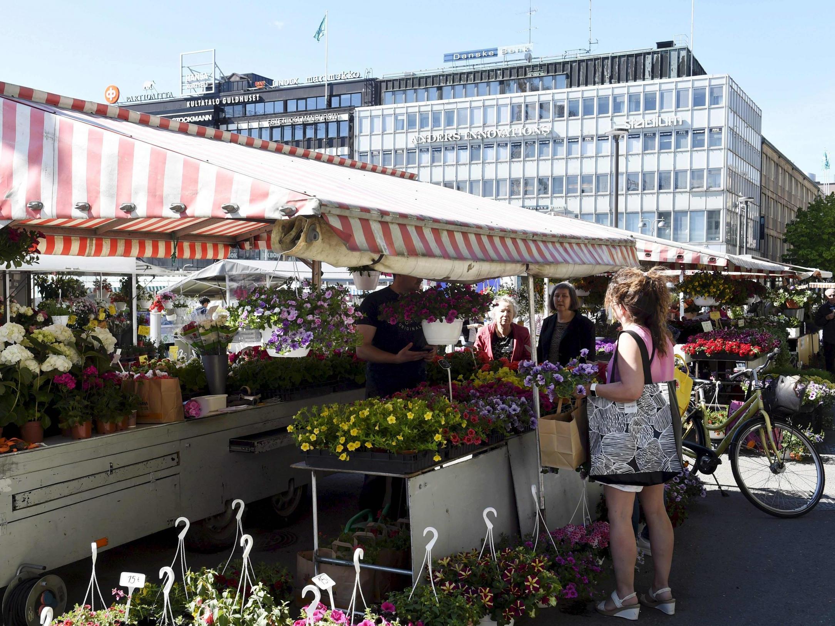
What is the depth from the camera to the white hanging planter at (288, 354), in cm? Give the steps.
Opposite edges: (268, 353), (308, 352)
True size across the view: about 24.3 cm
Size in the image = sqrt((308 - 268)^2 + (353 - 352)^2) = 40 px
Focal length: about 800 px
Distance from the camera = focal length * true size / size in the image = 800 * 24.3 / 40 = 486.0 cm
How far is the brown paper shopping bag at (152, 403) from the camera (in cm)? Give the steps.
Opposite edges: (122, 387), (180, 387)
True size across the view: about 36.4 cm
Size in the image = 180 - 122 = 58 px
Distance from the camera = focal length * true size / size in the image = 800 * 36.4 / 58 = 502.1 cm
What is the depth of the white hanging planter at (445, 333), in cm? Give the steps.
Opposite edges: (422, 328), (462, 326)
True size across the view: about 26.7 cm
Size in the image = sqrt((462 - 422)^2 + (328 - 326)^2) = 40 px
Distance from the camera = focal length * true size / size in the image = 800 * 26.7 / 40 = 534.0 cm
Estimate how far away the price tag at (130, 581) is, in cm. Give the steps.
Opposite edges: (119, 579), (145, 582)
True size across the view: about 10.7 cm
Size in the image = sqrt((145 - 119)^2 + (582 - 579)^2) = 26 px
Distance from the camera = focal length * true size / size in the image = 800 * 10.7 / 26 = 329.2 cm
